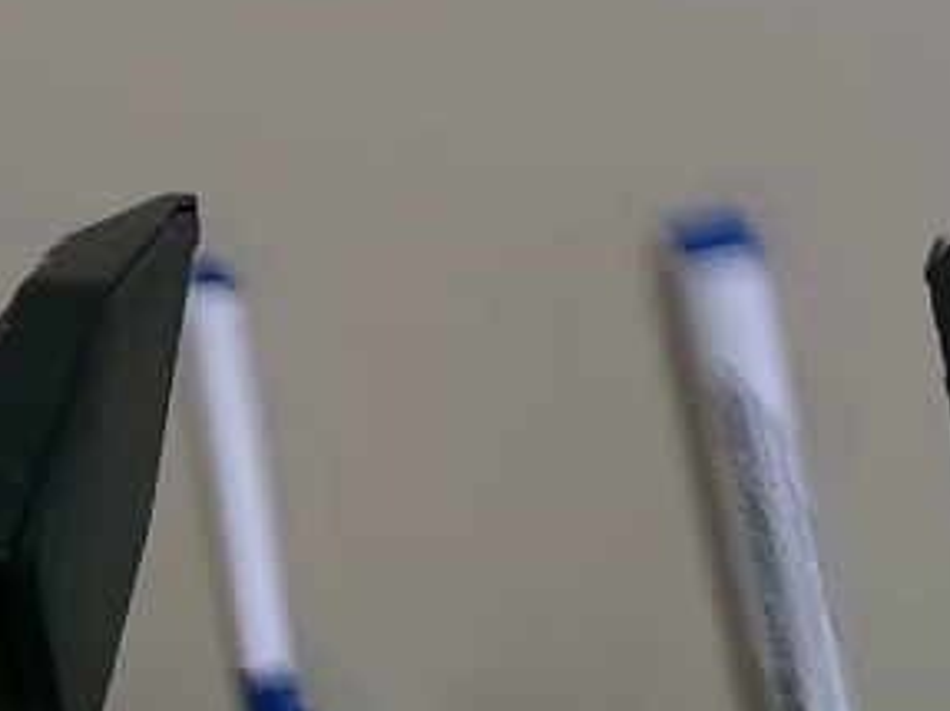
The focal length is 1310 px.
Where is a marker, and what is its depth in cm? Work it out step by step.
Position in the image: (753, 424)
Opposite edges: (723, 521), (810, 503)
Span in pixels = √((810 − 723)² + (521 − 503)²) = 89 px
Physical span ≈ 1.6 cm
Distance from the camera = focal length × physical span ÷ span in pixels = 1310 × 1.6 ÷ 89 = 23.6 cm
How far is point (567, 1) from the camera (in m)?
0.246
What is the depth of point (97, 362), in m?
0.099
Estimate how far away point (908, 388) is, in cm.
23.2
